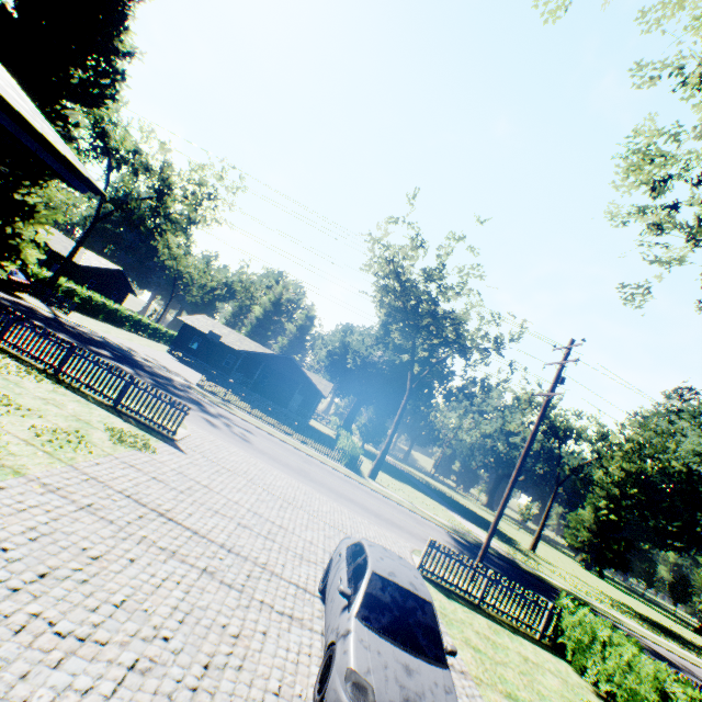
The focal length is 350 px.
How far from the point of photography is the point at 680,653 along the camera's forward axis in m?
25.7

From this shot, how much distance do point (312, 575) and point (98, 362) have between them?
10.9 meters

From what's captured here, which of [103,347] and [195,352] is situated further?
[195,352]

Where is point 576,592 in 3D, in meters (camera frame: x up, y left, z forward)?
(-19.09, -17.79, 27.70)

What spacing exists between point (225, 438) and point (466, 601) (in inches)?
478

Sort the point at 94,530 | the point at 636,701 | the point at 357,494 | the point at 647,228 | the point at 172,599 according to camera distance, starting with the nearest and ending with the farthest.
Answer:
the point at 172,599 < the point at 94,530 < the point at 636,701 < the point at 647,228 < the point at 357,494

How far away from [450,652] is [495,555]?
22.9 m

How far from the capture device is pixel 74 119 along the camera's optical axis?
15719mm

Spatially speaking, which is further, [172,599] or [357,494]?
[357,494]

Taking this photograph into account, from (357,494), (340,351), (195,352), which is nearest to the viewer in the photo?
(357,494)

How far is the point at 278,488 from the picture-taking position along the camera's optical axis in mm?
13633

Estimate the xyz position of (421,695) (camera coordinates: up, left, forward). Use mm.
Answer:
(-4595, -942, 4676)

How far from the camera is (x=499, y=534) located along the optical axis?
41312mm

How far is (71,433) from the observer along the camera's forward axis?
910cm

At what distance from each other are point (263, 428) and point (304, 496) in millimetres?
12057

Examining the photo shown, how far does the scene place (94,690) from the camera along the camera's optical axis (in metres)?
3.69

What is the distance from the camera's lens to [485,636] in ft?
34.0

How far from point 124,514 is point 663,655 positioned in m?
32.4

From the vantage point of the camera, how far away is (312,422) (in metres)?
58.0

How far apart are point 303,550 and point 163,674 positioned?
565 cm

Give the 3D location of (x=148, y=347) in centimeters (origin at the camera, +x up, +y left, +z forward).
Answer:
(43, 2259, 3919)

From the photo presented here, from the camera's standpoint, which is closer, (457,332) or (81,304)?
(457,332)

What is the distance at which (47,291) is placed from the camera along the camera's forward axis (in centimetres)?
2908
